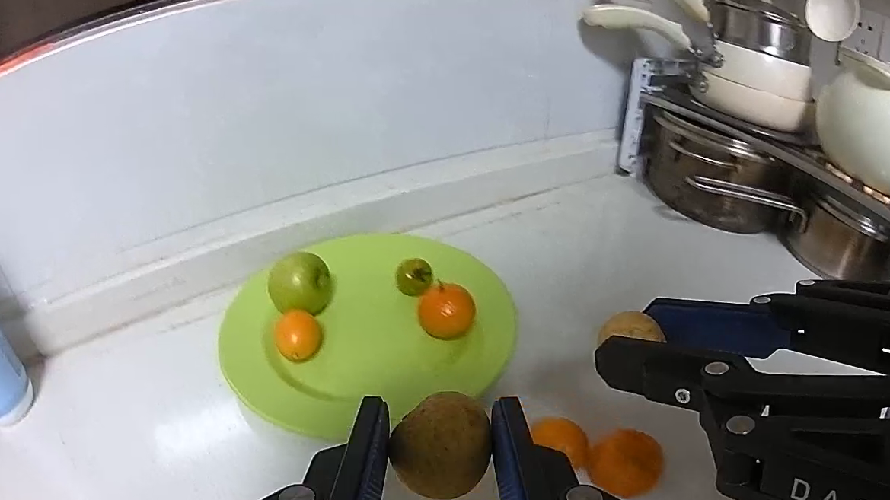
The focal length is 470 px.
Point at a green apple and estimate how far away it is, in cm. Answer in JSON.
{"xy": [298, 281], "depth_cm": 33.8}
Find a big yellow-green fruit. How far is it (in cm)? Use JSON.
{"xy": [442, 442], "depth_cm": 11.0}
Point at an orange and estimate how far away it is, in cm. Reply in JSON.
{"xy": [628, 460], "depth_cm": 22.7}
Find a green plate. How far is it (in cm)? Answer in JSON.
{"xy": [378, 350], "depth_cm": 33.7}
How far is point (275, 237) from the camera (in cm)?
40.6
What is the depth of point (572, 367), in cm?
32.7
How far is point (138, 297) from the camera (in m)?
0.356
